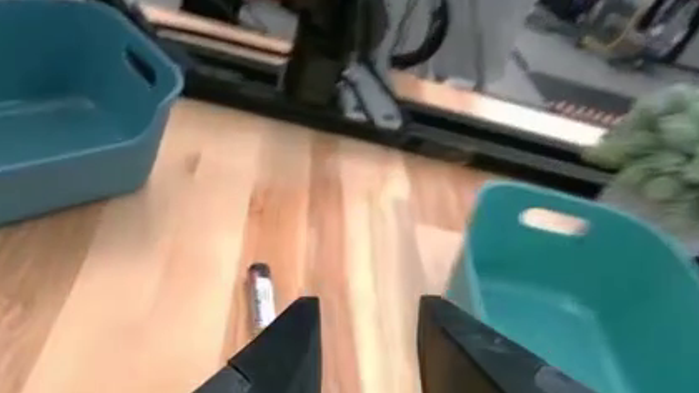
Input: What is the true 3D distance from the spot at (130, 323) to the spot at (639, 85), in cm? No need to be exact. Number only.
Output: 427
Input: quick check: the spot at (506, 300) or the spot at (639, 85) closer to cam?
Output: spot at (506, 300)
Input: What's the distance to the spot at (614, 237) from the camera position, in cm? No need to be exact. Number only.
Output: 38
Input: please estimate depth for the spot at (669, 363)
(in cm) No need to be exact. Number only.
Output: 33
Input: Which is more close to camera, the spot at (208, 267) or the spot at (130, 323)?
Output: spot at (130, 323)
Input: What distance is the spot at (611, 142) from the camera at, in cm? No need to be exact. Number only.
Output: 48
